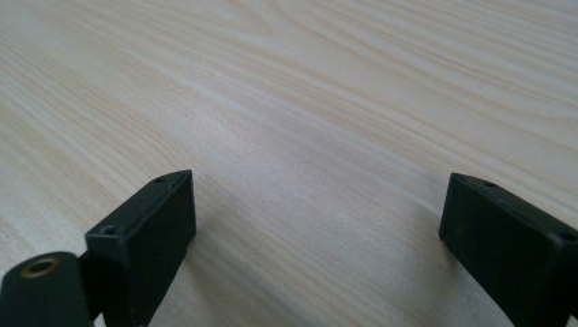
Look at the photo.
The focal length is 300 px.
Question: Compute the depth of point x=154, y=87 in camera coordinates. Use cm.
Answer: Somewhere near 13.5 cm.

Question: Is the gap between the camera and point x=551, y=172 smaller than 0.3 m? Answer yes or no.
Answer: Yes.

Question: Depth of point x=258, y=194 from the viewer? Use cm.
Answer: About 11.2 cm.

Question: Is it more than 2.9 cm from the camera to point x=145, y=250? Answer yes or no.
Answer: Yes.

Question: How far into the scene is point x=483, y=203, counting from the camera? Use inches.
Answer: Somewhere near 2.9 in.

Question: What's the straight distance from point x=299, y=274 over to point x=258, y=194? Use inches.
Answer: Just about 1.3 in.

